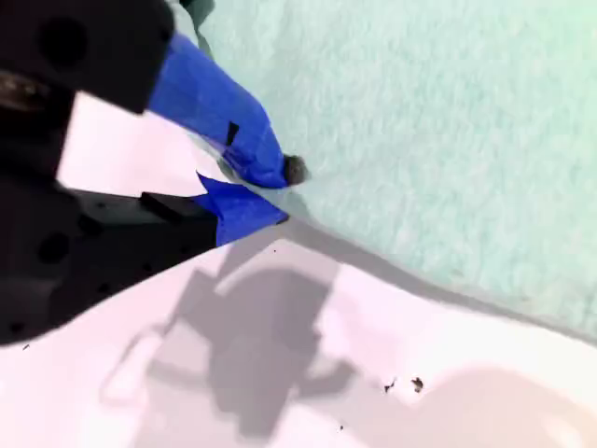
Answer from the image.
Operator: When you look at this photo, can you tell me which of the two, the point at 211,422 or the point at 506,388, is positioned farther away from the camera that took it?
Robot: The point at 211,422, by depth.
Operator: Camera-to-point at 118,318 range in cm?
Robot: Roughly 16.1 cm.
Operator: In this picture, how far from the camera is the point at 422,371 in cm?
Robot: I'd say 10.6 cm.
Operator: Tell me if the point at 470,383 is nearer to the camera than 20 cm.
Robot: yep
